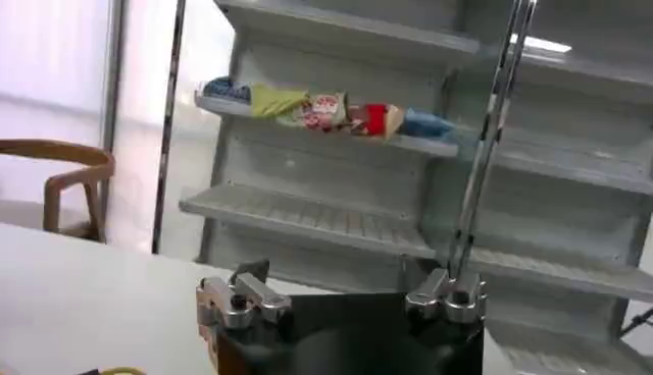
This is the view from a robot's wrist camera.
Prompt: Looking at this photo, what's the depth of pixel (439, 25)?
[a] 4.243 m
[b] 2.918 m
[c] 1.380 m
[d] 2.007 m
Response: [c]

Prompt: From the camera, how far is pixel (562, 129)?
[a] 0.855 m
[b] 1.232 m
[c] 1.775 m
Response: [b]

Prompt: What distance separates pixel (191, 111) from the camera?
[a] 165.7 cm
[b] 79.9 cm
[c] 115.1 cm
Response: [c]

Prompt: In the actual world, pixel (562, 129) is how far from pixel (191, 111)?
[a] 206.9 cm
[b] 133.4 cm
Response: [b]

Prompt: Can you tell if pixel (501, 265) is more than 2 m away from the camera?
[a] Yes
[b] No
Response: [b]

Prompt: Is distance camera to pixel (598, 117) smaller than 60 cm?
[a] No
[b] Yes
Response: [a]

